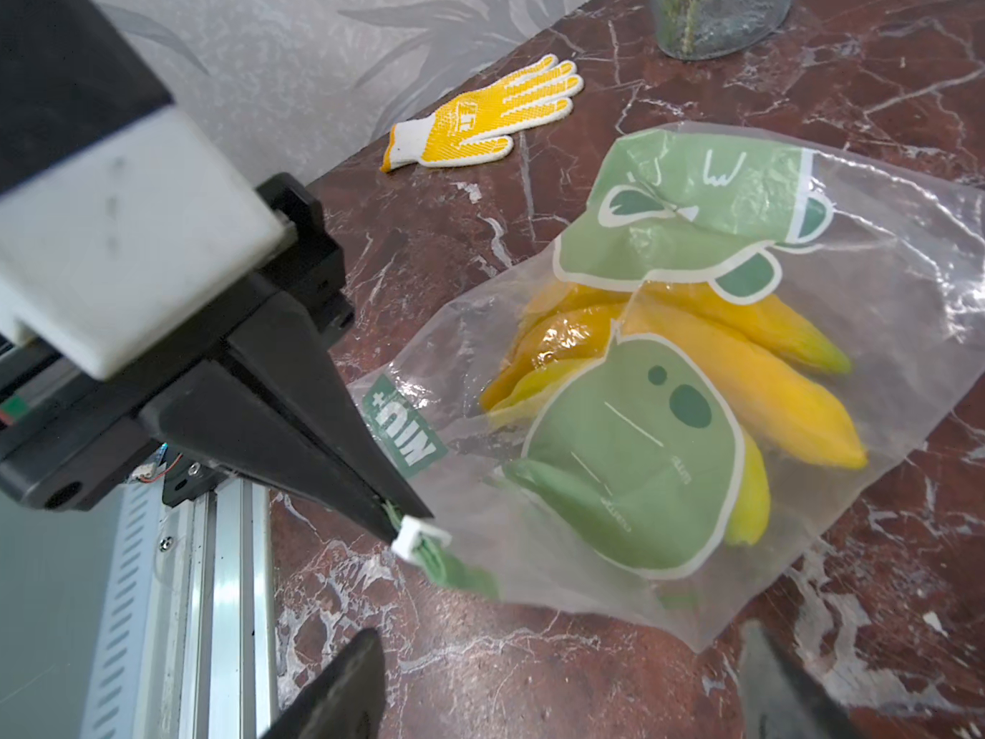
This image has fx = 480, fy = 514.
Prompt: How much more forward travel do the fingers need to be level with the banana at x=779, y=394?
Response: 111 mm

Prompt: Which way must you shift to be aligned with the banana at x=779, y=394: left or right?
Response: right

